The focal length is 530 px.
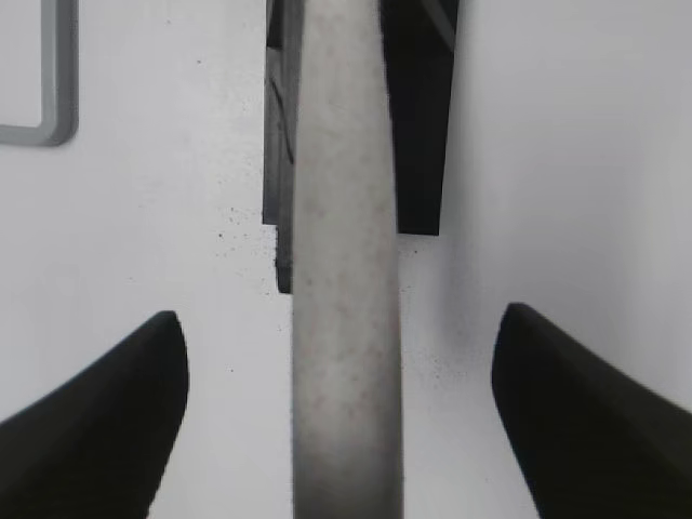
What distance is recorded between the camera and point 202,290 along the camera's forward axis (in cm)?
24.9

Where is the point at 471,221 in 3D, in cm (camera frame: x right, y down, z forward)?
(5.5, -0.8, 23.5)

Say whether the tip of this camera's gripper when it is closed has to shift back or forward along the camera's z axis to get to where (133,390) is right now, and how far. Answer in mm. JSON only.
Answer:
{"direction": "back", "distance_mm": 28}

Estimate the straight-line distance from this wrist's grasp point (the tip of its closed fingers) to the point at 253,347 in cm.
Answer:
14.1

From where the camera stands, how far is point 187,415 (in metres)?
0.260

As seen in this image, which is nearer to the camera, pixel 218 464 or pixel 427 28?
pixel 427 28

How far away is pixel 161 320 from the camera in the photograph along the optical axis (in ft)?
0.360

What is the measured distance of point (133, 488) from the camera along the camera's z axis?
0.308 ft

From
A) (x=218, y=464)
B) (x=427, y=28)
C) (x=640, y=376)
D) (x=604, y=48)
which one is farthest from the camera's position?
(x=218, y=464)

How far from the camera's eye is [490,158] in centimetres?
22.9

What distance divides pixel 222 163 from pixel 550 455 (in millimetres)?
185

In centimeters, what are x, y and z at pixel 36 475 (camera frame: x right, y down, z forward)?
(-3.7, 2.8, 6.4)

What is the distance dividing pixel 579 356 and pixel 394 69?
6.13 inches

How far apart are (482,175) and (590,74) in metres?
0.059

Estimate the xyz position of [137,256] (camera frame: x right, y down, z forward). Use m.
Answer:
(-0.098, 0.008, 0.248)

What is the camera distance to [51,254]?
0.822 ft

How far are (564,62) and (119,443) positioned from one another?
21.2 centimetres

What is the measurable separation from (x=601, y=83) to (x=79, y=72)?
0.223 m

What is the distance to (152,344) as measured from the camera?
0.329 ft

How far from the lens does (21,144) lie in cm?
23.8

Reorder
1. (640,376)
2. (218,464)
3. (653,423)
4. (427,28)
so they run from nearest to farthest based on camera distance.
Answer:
(653,423), (427,28), (640,376), (218,464)

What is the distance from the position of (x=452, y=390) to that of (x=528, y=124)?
0.125 m

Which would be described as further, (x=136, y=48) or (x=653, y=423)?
(x=136, y=48)

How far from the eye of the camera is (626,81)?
0.220 metres

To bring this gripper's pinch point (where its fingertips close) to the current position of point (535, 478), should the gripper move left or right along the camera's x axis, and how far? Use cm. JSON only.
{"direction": "right", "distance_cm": 3.7}

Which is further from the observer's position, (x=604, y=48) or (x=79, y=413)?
(x=604, y=48)

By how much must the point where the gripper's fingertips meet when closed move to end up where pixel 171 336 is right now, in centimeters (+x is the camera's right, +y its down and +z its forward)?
(-3.5, -0.5, -1.2)
